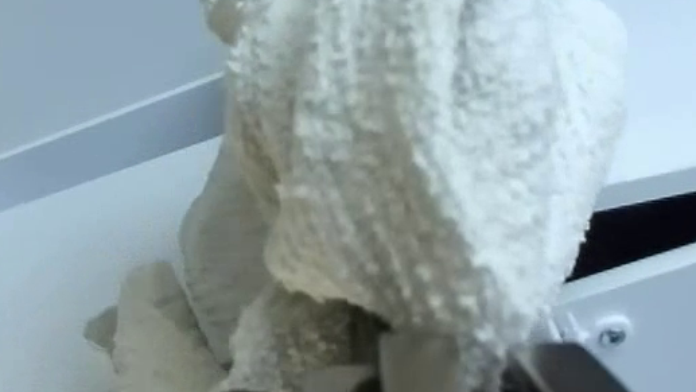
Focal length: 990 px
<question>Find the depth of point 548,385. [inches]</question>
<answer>4.9 inches</answer>
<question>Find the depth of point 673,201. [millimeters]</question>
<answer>309 millimeters</answer>
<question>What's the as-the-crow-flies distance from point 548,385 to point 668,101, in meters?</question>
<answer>0.231 meters</answer>
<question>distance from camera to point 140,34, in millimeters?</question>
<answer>600 millimeters</answer>
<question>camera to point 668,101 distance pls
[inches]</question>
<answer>13.1 inches</answer>
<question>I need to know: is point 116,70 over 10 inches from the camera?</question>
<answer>yes</answer>
